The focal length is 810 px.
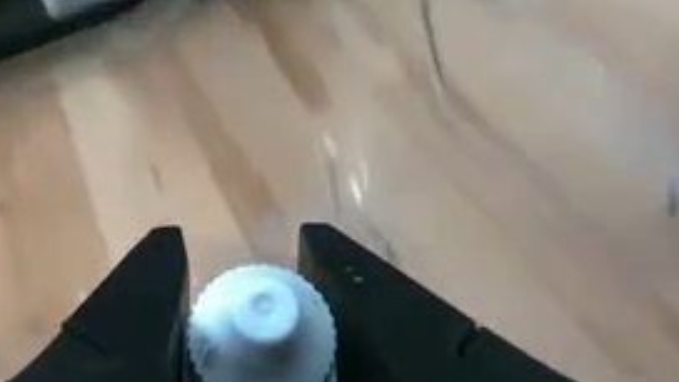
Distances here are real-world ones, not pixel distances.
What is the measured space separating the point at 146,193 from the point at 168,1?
11.4cm

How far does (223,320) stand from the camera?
0.075m

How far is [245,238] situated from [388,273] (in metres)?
0.184

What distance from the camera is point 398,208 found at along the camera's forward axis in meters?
0.277

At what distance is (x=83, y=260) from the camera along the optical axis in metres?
0.271

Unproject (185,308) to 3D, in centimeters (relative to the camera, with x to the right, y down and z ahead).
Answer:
(-1.6, 1.2, 8.1)

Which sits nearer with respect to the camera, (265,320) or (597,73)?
(265,320)

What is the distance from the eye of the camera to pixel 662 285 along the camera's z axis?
0.252 m

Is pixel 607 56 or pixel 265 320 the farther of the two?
pixel 607 56

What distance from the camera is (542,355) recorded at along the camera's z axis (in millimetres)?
240

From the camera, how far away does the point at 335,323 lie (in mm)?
85

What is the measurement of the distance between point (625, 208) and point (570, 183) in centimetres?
1.8

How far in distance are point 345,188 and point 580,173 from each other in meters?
0.075

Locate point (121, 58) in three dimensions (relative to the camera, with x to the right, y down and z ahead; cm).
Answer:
(-9.6, -5.8, 34.4)

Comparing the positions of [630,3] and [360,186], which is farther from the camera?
[630,3]

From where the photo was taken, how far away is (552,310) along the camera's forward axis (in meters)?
0.249

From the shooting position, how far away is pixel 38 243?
0.909ft

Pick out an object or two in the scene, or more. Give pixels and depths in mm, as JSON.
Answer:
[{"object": "small bottle", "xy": [258, 365], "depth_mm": 73}]
